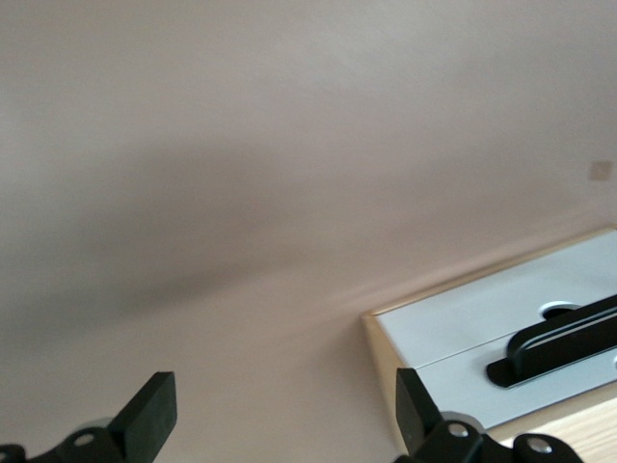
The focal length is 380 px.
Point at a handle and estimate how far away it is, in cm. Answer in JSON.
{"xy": [560, 348], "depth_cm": 30.9}
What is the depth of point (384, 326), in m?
0.417
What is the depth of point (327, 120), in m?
0.364
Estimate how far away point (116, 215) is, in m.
0.356
